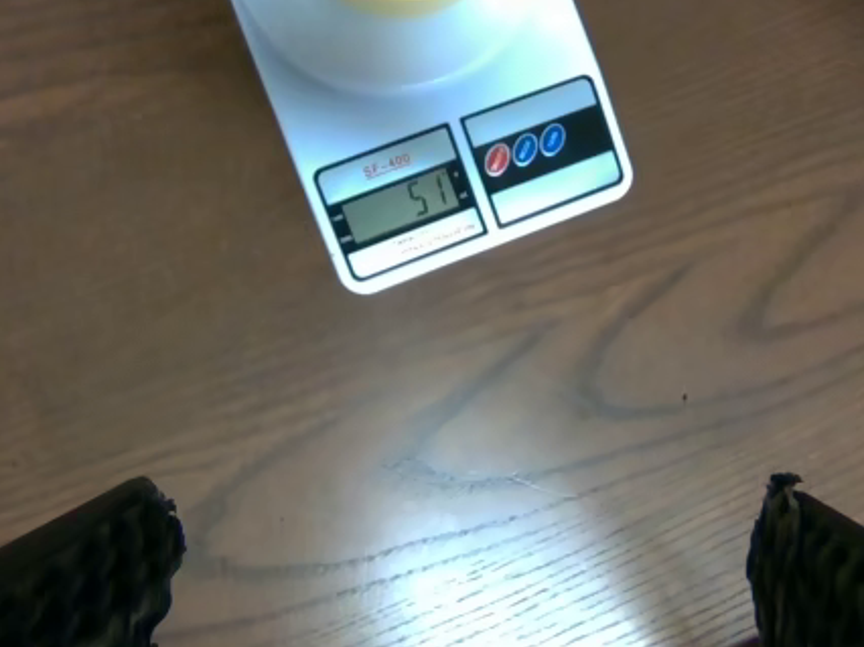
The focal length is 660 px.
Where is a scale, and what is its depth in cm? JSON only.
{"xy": [437, 94], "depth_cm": 30.7}
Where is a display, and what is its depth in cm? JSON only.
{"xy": [418, 199], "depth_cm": 31.2}
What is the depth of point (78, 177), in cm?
31.2
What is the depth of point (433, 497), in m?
0.326
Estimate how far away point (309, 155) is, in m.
0.301
